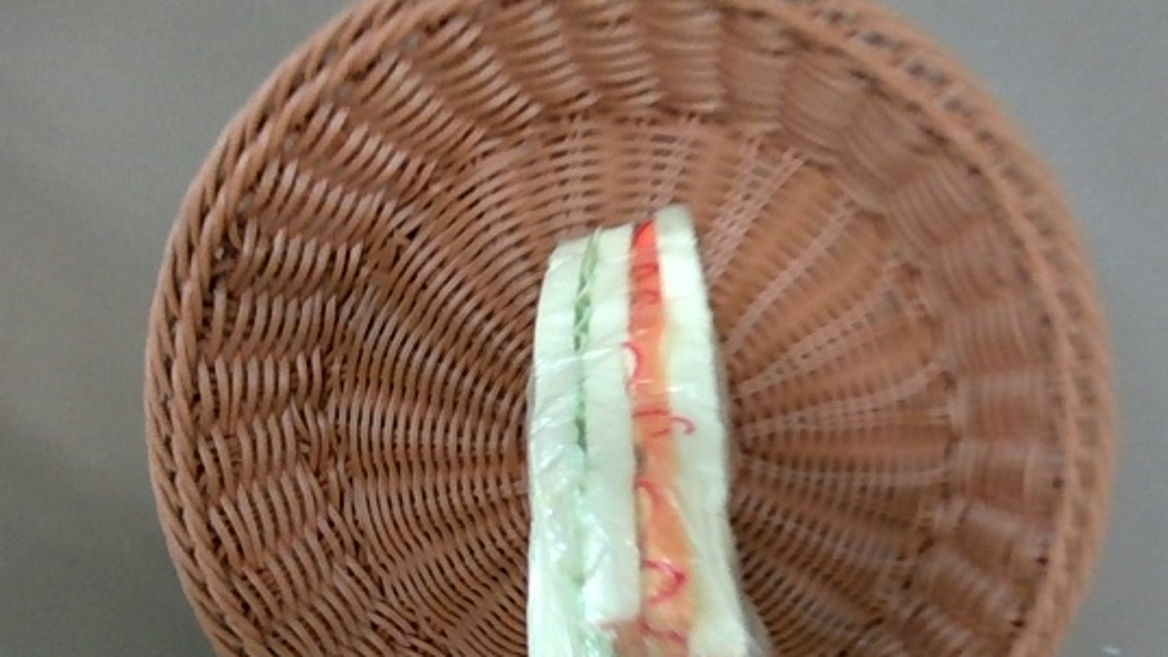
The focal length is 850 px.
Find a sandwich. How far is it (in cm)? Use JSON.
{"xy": [631, 481], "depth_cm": 20.2}
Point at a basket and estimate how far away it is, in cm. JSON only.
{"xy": [362, 236], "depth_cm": 28.2}
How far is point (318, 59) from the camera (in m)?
0.235
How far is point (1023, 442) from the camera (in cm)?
25.5
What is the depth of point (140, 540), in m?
0.336
